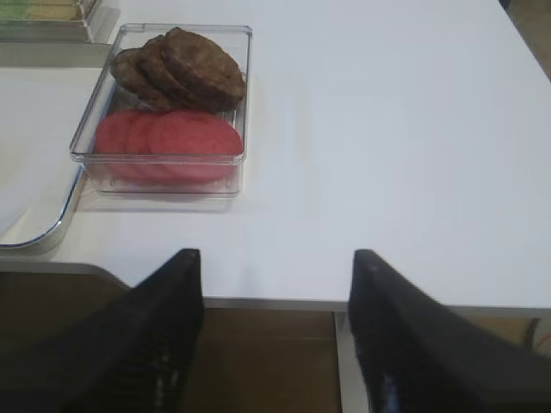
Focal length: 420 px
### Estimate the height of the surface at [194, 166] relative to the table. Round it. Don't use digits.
Four centimetres

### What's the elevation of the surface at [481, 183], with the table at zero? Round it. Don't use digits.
Zero centimetres

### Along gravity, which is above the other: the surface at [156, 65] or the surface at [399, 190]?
The surface at [156, 65]

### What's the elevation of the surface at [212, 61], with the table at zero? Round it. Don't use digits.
Four centimetres

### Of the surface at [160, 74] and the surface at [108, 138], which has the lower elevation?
The surface at [108, 138]

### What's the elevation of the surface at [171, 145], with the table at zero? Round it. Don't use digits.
Three centimetres

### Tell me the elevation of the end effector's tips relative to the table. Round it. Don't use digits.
Seventeen centimetres

